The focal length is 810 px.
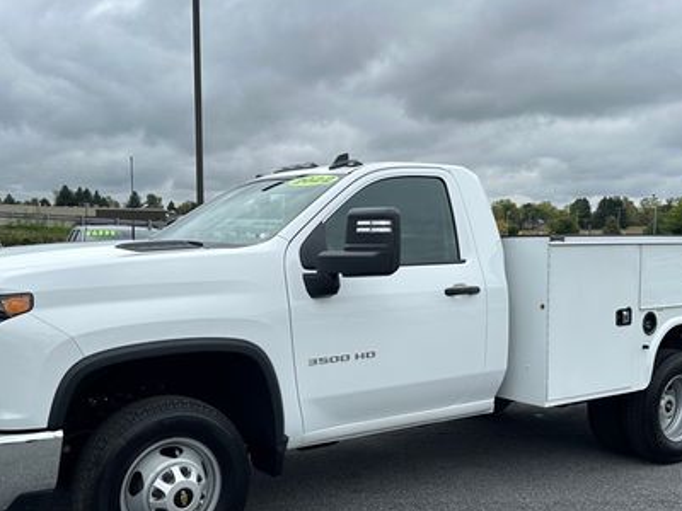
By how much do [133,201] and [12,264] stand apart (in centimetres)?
6546

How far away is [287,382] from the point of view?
3969 mm

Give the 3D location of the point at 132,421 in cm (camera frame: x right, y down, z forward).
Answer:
(-94, 75, 357)

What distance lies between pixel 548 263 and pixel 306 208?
5.02ft

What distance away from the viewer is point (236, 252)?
12.8 ft

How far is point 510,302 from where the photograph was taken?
16.4ft

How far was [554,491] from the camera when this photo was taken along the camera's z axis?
16.4 ft

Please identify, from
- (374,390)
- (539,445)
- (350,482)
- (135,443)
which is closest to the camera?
(135,443)

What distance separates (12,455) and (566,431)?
15.2 ft

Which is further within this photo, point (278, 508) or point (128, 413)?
point (278, 508)

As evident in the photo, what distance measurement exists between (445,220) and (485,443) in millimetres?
2192

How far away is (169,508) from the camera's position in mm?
3661

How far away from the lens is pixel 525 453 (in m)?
5.89

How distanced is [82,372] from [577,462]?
3.70 m

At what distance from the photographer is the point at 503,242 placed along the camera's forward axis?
512cm

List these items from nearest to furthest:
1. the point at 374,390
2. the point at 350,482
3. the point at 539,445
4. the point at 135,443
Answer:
the point at 135,443 < the point at 374,390 < the point at 350,482 < the point at 539,445

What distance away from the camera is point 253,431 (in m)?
4.09

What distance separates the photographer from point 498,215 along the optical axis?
5427 mm

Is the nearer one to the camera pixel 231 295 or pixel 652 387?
pixel 231 295

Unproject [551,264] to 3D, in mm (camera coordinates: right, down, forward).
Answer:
(1248, 59, 4837)

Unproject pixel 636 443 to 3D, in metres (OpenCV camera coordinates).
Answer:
(2.03, 1.29, 5.52)

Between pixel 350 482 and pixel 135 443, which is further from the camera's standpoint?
pixel 350 482

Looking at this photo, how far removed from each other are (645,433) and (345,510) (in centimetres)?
222
